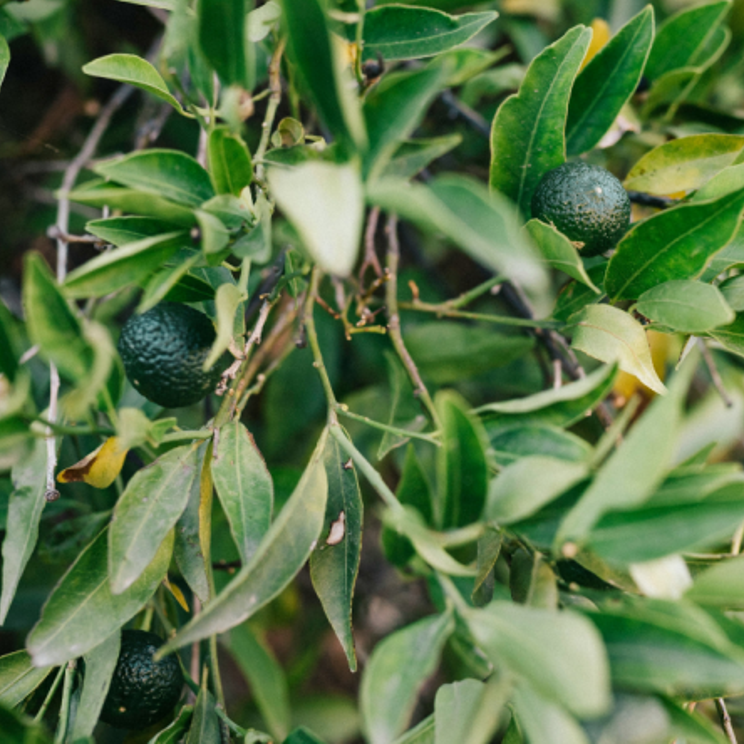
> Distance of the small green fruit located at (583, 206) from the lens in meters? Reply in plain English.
Judging by eye, the small green fruit located at (583, 206) is 0.334 meters from the camera.
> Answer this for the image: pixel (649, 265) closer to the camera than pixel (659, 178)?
yes
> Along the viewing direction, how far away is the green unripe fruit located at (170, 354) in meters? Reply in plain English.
The distance between the lens and the green unripe fruit located at (170, 354) is 0.313 meters.
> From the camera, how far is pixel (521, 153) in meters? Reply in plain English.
The camera's distance to pixel (521, 153) comes out to 0.346 meters.
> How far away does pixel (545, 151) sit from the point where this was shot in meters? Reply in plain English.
From where the picture was taken, pixel (545, 151) is about 0.345 meters away.
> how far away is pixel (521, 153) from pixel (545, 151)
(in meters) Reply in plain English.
Pixel (545, 151) and pixel (521, 153) are 0.009 meters apart.
